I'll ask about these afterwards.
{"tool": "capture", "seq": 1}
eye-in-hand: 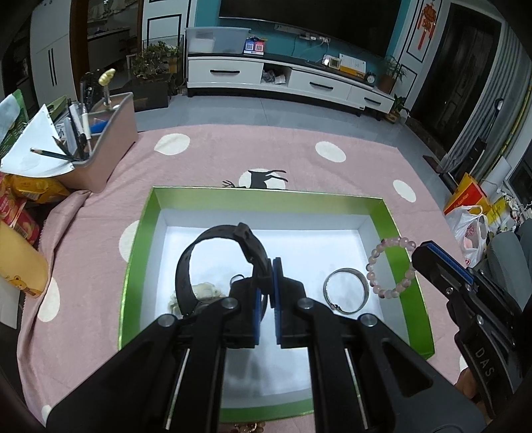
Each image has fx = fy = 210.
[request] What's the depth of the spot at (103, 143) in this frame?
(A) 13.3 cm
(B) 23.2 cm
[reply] B
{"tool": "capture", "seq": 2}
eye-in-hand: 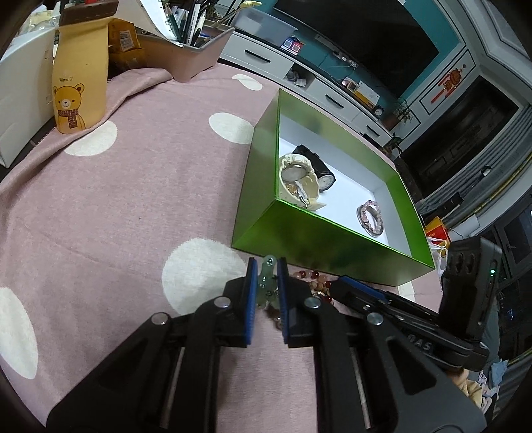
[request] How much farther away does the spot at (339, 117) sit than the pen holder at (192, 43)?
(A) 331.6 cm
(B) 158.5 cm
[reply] B
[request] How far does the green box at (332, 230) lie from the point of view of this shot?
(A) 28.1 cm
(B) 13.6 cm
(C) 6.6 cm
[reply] B
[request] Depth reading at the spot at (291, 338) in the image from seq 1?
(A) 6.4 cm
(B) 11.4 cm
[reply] A
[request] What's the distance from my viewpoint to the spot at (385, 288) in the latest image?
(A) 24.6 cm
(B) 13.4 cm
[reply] A
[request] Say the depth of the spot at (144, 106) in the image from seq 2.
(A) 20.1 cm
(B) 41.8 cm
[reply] A
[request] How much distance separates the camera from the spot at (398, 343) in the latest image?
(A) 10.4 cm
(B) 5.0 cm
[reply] B
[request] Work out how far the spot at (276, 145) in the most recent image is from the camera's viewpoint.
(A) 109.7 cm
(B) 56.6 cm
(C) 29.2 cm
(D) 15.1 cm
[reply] D
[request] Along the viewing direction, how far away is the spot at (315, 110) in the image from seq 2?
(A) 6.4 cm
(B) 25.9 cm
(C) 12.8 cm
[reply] B
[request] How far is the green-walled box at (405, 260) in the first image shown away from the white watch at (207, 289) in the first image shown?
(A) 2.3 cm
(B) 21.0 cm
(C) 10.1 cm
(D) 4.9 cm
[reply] B
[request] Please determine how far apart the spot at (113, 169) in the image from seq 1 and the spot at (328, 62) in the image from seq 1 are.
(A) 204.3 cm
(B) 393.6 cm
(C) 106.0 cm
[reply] A
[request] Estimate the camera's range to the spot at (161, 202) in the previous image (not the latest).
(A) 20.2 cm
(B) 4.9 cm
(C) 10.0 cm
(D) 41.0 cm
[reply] A
